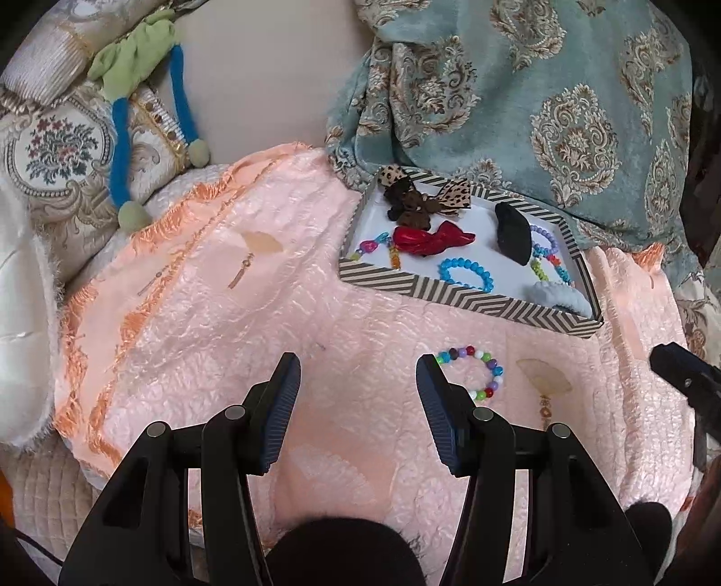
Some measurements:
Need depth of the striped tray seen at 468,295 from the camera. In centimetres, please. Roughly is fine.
26 centimeters
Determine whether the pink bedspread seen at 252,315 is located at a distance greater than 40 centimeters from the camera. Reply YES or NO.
NO
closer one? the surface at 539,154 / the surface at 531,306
The surface at 531,306
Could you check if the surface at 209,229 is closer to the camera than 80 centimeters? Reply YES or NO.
YES
